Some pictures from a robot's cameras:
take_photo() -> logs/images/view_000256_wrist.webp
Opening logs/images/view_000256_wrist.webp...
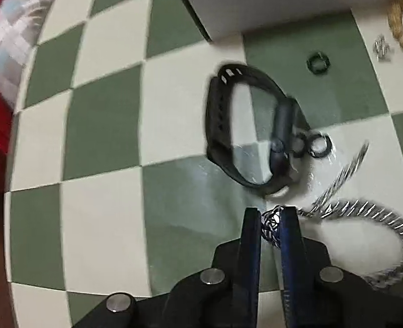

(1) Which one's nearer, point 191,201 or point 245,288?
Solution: point 245,288
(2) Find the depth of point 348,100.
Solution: 15.0 centimeters
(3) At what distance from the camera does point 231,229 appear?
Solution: 15.8 centimeters
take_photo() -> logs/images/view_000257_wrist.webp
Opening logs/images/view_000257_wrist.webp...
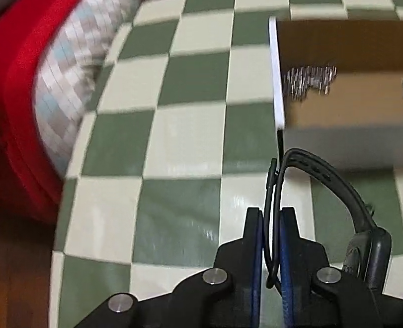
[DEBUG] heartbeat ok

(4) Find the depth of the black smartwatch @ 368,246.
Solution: 9.4 centimeters
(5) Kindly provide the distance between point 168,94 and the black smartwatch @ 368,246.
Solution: 26.7 centimeters
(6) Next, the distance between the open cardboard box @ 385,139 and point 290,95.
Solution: 11.3 centimeters
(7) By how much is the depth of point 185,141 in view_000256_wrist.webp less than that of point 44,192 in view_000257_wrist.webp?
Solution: 27.2 centimeters
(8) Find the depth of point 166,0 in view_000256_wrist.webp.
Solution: 22.6 centimeters
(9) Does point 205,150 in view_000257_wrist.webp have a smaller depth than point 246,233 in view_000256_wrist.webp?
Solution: no
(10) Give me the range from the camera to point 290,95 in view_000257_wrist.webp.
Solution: 27.9 centimeters
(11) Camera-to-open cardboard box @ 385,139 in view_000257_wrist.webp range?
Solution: 18.8 centimeters
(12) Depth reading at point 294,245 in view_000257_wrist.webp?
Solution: 9.0 centimeters
